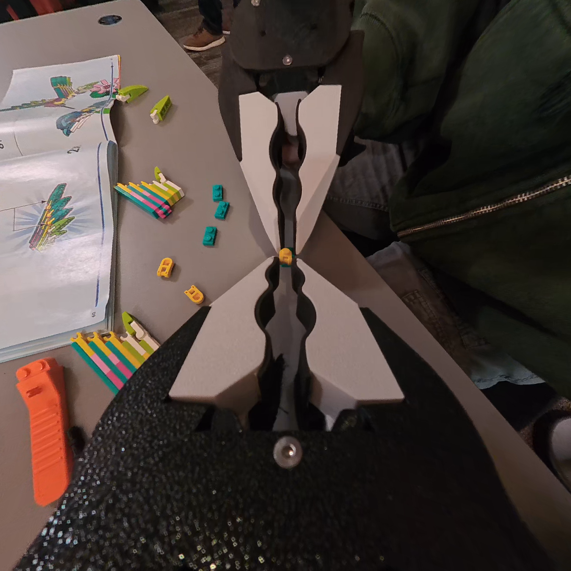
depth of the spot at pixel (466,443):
5.5 cm
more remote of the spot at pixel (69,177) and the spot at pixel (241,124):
the spot at pixel (69,177)
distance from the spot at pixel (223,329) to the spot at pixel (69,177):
22.7 cm
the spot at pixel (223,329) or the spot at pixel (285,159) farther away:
the spot at pixel (285,159)
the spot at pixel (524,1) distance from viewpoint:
14.2 cm
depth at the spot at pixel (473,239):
19.3 cm
